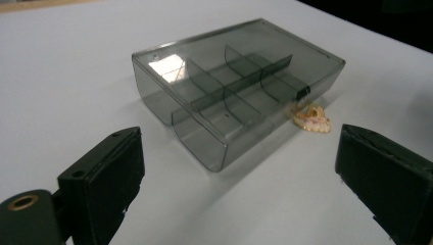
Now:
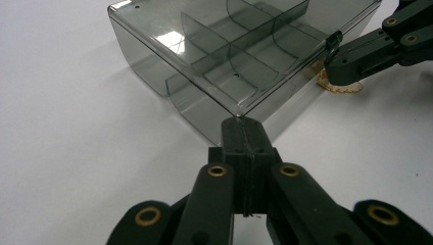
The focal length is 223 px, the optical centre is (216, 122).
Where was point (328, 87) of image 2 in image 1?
[303, 126]
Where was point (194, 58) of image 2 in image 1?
[194, 97]
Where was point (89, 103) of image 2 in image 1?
[106, 126]
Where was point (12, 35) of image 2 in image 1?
[48, 66]
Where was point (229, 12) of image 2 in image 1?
[226, 60]
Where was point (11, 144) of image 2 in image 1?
[40, 154]
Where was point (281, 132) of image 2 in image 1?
[262, 160]
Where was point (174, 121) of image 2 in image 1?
[174, 146]
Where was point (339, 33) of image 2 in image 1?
[308, 88]
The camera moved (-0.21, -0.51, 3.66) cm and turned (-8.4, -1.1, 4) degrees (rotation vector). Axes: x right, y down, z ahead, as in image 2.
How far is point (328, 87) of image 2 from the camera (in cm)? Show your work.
Same point in image 1: (303, 126)
Lens distortion: small
Without the rotation = (303, 126) rotated by (8.4, 1.1, -4) degrees = (308, 87)
Shift in x = 308 - 328 = -20 px
Pixels from centre = 308 - 216 = 92 px
Depth = (focal length * move right - pixels from centre * move ahead) / shift = (223 * (-0.21) - 92 * 3.66) / (-20) = (-46.83 - 336.72) / (-20) = -383.55 / (-20) = 19.2 cm
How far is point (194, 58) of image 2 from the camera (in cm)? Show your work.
Same point in image 1: (194, 97)
Lens distortion: small
Without the rotation = (194, 97) rotated by (8.4, 1.1, -4) degrees = (195, 65)
Shift in y = 65 - 58 = 7 px, too small to triangulate
Depth by eye: about 19.5 cm
